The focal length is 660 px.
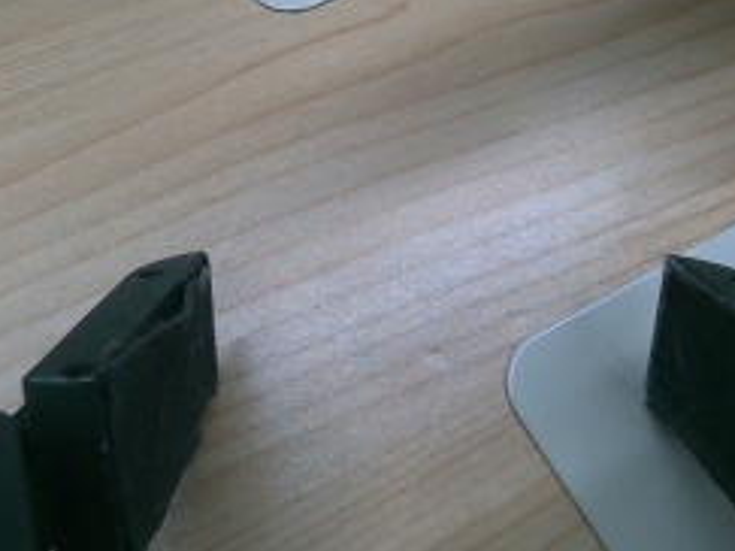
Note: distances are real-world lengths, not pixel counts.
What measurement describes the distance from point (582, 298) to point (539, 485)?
34mm

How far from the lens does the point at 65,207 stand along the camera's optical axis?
122 mm

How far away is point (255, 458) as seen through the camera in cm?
10.2

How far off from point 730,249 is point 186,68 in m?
0.114

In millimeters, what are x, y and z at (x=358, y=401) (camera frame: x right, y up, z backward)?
(-1, -20, -106)

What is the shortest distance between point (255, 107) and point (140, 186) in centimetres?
2.8

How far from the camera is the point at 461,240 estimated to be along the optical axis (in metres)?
0.120

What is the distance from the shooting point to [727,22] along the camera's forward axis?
14.8cm

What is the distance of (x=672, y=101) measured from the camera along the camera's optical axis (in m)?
0.137

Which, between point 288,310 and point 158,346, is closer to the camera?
point 158,346

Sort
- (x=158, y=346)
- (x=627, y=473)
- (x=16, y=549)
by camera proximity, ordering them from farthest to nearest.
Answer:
(x=627, y=473) → (x=158, y=346) → (x=16, y=549)

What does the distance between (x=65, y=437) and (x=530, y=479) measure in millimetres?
67

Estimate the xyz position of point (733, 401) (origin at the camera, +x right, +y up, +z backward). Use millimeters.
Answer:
(42, -14, -75)

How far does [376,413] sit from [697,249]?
66 millimetres

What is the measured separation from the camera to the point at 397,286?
0.380 ft

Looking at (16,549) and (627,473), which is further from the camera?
(627,473)

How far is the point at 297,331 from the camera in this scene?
4.39 inches

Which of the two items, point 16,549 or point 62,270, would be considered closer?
point 16,549

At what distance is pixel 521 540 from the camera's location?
0.317 feet

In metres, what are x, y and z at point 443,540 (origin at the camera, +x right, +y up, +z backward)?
(0.011, -0.039, -0.096)

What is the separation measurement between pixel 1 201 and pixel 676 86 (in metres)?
0.138

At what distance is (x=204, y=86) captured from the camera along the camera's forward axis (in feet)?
0.450

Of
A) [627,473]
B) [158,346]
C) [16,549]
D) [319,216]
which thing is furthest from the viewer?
[319,216]
